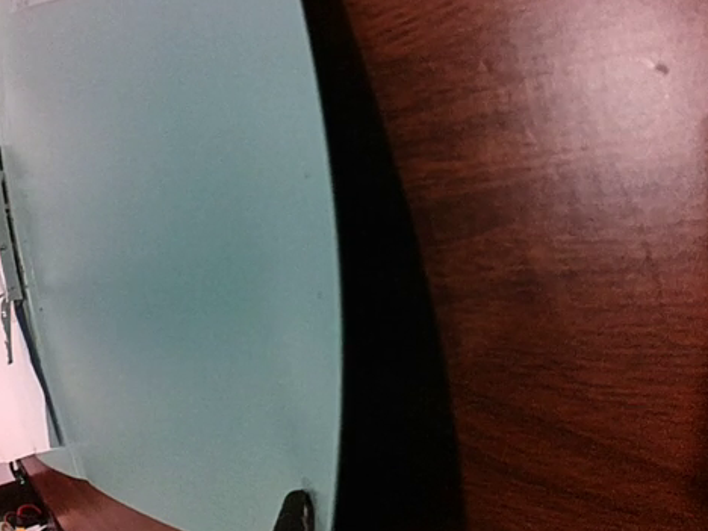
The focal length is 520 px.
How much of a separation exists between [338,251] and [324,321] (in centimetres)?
1.3

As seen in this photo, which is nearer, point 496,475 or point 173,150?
point 496,475

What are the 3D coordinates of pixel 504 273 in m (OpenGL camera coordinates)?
(0.020, -0.001, -0.067)

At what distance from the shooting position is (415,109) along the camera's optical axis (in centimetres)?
7.2

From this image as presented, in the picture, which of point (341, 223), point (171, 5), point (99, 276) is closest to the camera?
point (341, 223)

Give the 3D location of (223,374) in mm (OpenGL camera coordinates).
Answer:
(-31, -26, -117)

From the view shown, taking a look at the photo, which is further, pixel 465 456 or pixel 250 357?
pixel 250 357

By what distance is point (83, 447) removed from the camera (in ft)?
0.766

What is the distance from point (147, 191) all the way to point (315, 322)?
0.069 metres

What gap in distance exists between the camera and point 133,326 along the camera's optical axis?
0.494 feet

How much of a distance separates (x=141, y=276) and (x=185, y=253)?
3.0cm

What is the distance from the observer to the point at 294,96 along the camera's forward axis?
3.32 inches

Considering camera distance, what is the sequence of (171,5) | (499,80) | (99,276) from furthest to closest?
(99,276)
(171,5)
(499,80)

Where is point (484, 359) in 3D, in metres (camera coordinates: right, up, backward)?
(0.019, -0.013, -0.071)

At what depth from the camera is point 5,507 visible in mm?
462

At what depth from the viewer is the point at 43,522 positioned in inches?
18.72

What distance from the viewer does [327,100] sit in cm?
8.2

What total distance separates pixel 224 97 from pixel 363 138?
0.037 metres

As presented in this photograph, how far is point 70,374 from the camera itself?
219 millimetres

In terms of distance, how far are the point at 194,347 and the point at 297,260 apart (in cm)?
5.0

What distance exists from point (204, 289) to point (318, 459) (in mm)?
47

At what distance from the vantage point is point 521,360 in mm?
68

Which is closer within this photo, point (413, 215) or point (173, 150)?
point (413, 215)
